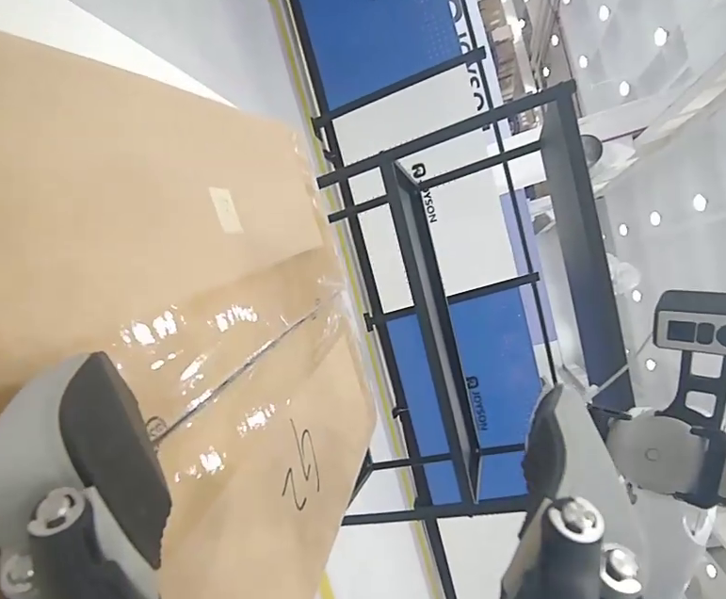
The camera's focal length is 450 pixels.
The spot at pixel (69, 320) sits 107 millimetres from the camera.
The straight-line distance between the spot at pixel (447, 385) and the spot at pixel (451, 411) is 57 millimetres.
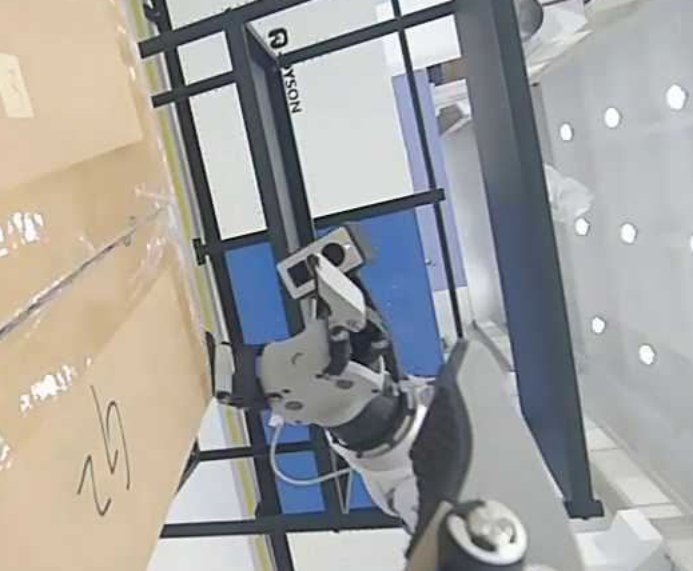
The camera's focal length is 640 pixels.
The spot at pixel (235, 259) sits 3153 millimetres from the camera.
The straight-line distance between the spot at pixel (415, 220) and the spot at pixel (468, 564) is 3049 millimetres.
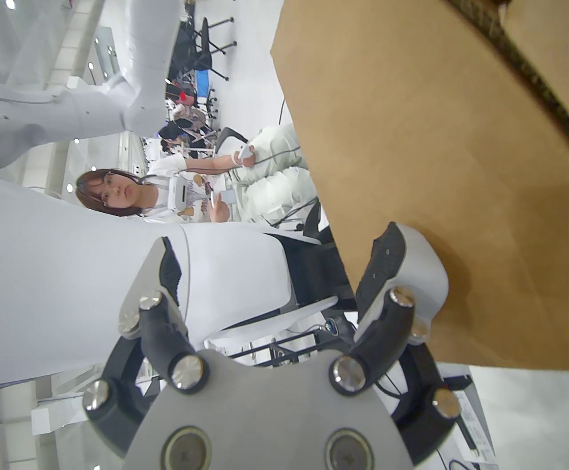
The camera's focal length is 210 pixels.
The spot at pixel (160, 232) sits 339 millimetres from the camera.
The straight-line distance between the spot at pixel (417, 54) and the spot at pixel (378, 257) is 92 millimetres.
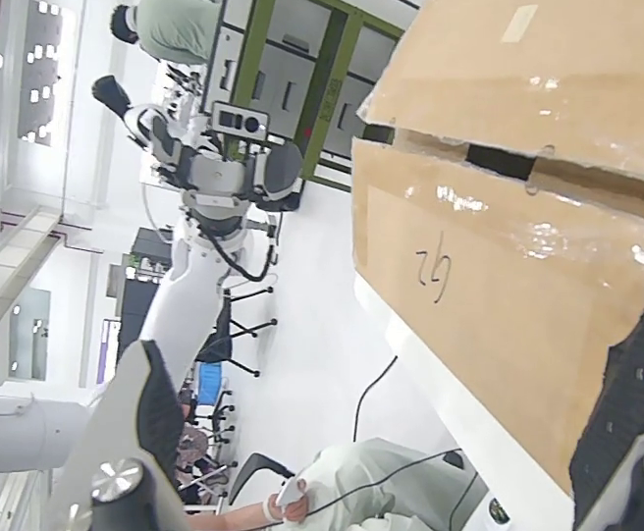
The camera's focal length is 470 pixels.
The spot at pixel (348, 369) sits 2418 millimetres from the camera.
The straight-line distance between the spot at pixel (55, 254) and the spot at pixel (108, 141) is 1464 millimetres.
